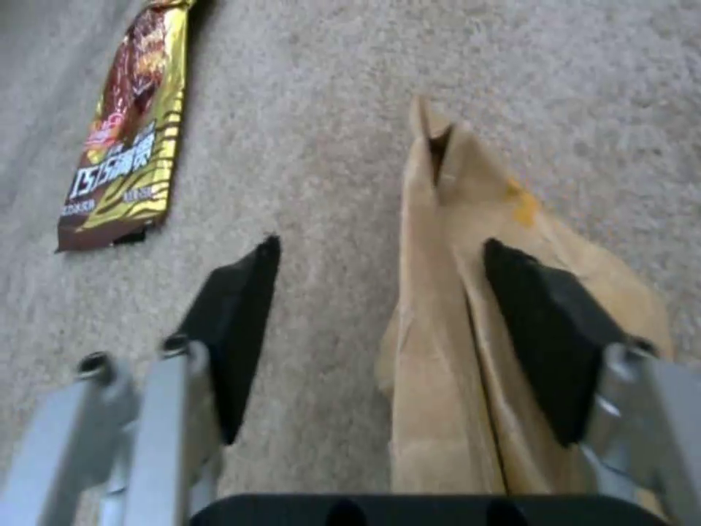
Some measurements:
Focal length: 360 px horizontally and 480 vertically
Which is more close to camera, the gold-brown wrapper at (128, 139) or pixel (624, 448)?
Pixel (624, 448), by the look of it.
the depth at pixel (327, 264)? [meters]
Looks like 0.148 m.
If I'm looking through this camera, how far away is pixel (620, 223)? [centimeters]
11.8 cm or so.
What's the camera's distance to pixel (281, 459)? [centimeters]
12.8 cm from the camera.
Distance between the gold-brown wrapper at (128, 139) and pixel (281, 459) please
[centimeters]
I'd say 17.7 cm.
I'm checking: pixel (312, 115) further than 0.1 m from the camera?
yes
